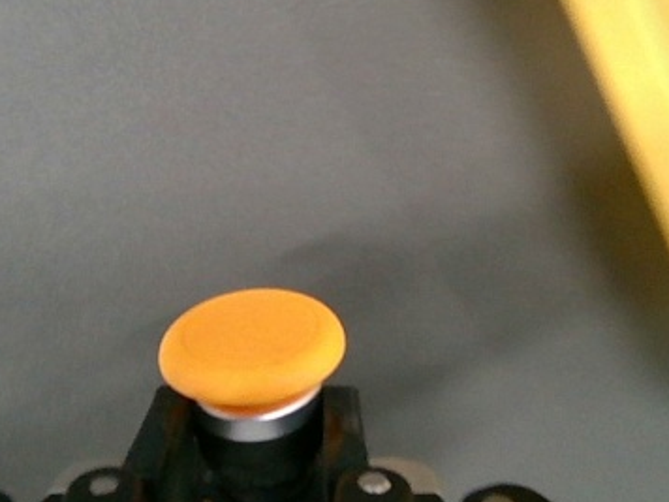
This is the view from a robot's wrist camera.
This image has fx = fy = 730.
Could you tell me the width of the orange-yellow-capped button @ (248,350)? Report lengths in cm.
3.7 centimeters
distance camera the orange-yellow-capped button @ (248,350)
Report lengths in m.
0.144 meters
